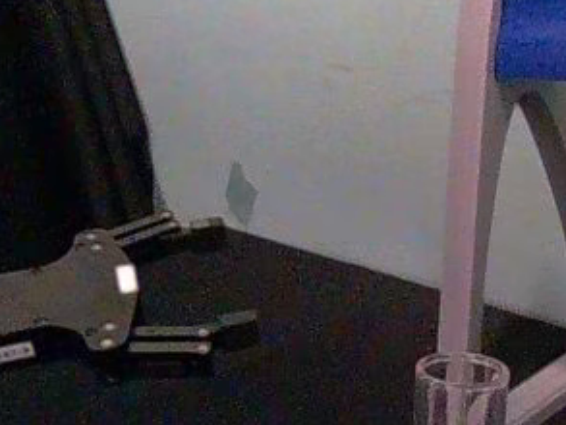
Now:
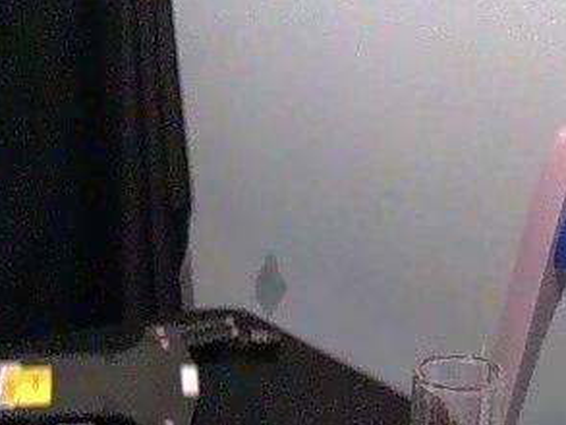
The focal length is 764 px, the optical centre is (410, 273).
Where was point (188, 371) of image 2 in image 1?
[124, 272]
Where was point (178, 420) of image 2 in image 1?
[119, 321]
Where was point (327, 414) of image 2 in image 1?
[313, 306]
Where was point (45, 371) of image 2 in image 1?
out of view
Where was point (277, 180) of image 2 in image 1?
[221, 80]
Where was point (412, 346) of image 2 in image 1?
[389, 222]
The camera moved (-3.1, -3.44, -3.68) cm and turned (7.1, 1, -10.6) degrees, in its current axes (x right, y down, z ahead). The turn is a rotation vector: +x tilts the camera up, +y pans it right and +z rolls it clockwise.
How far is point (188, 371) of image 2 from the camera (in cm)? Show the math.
In image 1: (124, 272)
Lens distortion: small
Without the rotation = (124, 272) rotated by (-7.1, -1, 10.6) degrees = (104, 312)
Parallax in x = 104 − 188 = -84 px
Pixels from centre = 104 − 410 = -306 px
Depth = (focal length × move right − pixels from centre × move ahead) ÷ parallax = (764 × (-3.1) − (-306) × (-3.68)) ÷ (-84) = (-2368.4 − 1126.08) ÷ (-84) = -3494.48 ÷ (-84) = 41.6 cm
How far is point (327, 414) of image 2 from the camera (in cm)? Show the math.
In image 1: (313, 306)
Lens distortion: small
Without the rotation = (313, 306) rotated by (-7.1, -1, 10.6) degrees = (285, 381)
Parallax in x = 285 − 327 = -42 px
Pixels from centre = 285 − 410 = -125 px
Depth = (focal length × move right − pixels from centre × move ahead) ÷ parallax = (764 × (-3.1) − (-125) × (-3.68)) ÷ (-42) = (-2368.4 − 460) ÷ (-42) = -2828.4 ÷ (-42) = 67.3 cm
